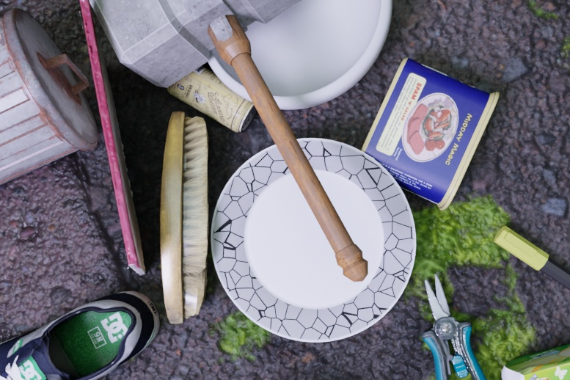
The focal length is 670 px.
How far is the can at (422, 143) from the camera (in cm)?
62.3
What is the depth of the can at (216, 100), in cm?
63.5
